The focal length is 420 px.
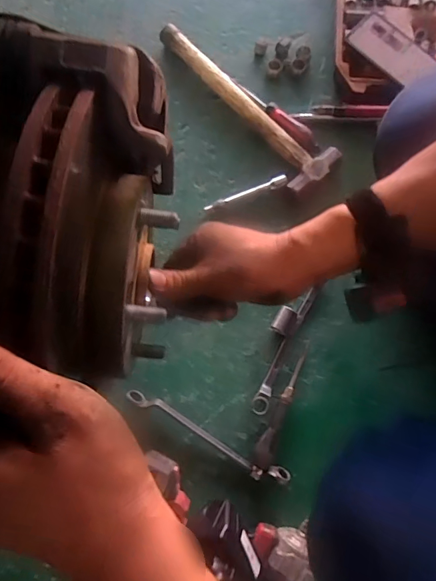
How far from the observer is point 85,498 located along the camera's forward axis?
6.99 inches

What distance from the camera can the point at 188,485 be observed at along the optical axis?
61.1 cm

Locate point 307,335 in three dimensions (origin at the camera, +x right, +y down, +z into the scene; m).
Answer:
(0.140, 0.070, 0.658)

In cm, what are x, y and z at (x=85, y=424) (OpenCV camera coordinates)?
(-5.4, 5.5, 17.3)

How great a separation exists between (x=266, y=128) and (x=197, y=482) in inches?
22.02

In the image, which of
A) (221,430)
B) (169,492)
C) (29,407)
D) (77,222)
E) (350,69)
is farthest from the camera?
(350,69)

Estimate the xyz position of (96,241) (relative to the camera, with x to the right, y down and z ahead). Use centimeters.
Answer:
(-7.3, -2.9, 25.3)

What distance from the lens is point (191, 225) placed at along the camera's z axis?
2.276 ft

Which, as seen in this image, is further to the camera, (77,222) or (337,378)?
(337,378)

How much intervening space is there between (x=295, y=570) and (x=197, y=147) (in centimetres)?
64.7

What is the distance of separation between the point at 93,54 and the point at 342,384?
0.562m

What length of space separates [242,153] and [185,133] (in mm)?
105

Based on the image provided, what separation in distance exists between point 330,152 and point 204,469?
527 mm

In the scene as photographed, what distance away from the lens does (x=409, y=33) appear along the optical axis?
2.310ft

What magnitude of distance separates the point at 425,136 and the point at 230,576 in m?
0.357

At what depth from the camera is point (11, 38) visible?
22.7cm

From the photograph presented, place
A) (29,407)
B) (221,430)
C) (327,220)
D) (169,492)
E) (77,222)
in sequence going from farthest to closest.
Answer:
(221,430), (169,492), (327,220), (77,222), (29,407)

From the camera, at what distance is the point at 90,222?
0.247m

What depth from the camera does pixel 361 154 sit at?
72.7 centimetres

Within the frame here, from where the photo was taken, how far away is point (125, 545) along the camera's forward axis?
7.27 inches

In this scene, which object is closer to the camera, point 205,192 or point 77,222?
point 77,222

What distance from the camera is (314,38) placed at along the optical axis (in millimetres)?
779
